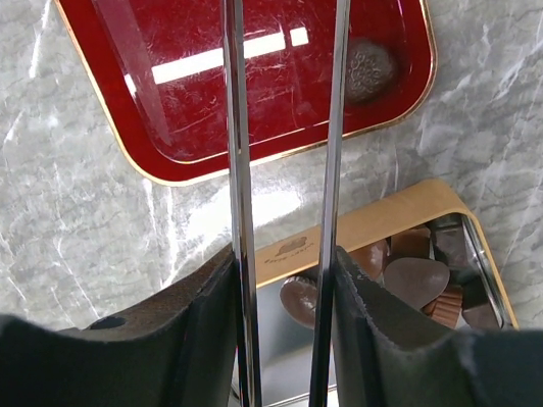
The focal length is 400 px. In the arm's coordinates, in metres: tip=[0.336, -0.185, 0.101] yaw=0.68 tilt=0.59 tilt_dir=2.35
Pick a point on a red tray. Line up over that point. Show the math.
Red tray: pixel (142, 15)
Going straight down, the gripper lands at: (304, 190)
Gap right in the image ≈ -0.086 m
Gap up in the image ≈ 0.094 m
Image right, in the arm's axes = (cos(yaw), sin(yaw)) = (cos(0.68), sin(0.68)) = (0.778, 0.629)
Image up, in the arm's axes = (-sin(yaw), cos(yaw)) = (-0.629, 0.778)
Move = gap right * image right + gap up * image up = -0.086 * (0.778, 0.629) + 0.094 * (-0.629, 0.778) = (-0.126, 0.019) m
Target = tip + move = (0.336, -0.185) + (-0.126, 0.019) = (0.210, -0.166) m
Distance to move = sqrt((-0.126)^2 + 0.019^2) = 0.127 m
Already lined up (within 0.02 m)? 0.127 >= 0.02, so no
